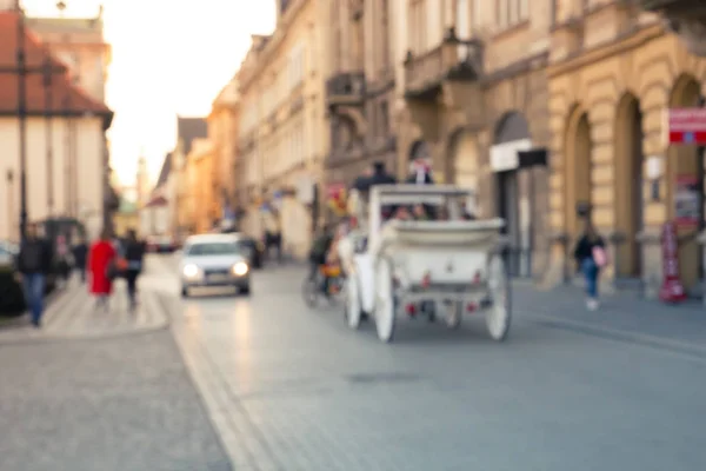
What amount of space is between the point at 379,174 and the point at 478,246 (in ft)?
12.3

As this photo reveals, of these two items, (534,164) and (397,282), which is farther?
(534,164)

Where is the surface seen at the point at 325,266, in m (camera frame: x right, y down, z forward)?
(-0.54, 0.60, 24.47)

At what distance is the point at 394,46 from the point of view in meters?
42.0

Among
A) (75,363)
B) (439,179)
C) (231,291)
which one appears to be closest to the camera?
(75,363)

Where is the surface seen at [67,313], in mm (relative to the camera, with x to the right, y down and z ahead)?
(-5571, 1528, 24672)

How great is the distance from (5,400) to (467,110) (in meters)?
22.4

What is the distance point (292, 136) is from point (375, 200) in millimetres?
51789

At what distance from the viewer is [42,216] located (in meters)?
78.3

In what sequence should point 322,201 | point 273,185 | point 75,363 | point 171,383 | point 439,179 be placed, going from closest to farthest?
point 171,383 < point 75,363 < point 439,179 < point 322,201 < point 273,185

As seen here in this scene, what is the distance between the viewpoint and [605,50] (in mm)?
24281

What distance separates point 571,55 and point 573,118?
1474mm

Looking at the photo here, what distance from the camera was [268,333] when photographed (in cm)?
1803

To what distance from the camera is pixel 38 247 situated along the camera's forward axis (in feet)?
65.6

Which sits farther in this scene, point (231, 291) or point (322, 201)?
point (322, 201)

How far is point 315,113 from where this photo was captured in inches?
2373

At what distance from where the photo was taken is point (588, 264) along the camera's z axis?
2139 cm

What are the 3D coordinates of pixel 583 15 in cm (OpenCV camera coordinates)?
(465, -444, 2556)

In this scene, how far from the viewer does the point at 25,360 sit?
14.9m

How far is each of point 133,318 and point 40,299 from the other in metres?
2.60

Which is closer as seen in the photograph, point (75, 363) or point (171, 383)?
point (171, 383)

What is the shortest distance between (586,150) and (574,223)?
159cm

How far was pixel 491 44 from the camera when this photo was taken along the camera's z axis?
31.5 metres
